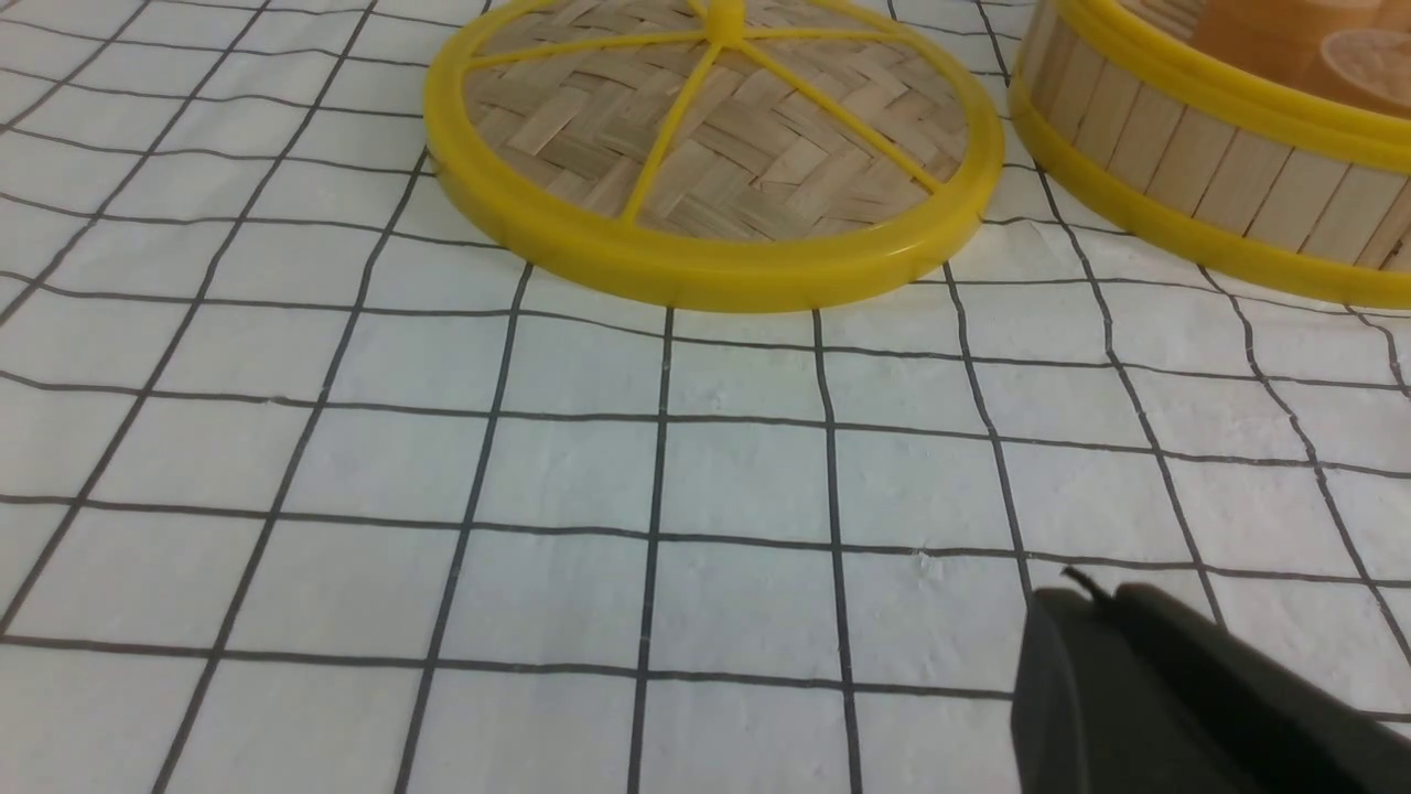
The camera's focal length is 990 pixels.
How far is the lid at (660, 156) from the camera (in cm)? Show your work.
True span ≈ 20.5 cm
Edge pixels: (433, 156), (1003, 156)
Apparent span = 1003 - 433 = 570 px
Distance from the camera = focal length · true span / apparent span = 990 · 20.5 / 570 = 35.6 cm
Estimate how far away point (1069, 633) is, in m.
0.103
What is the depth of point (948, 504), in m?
0.267
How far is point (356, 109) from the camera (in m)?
0.381
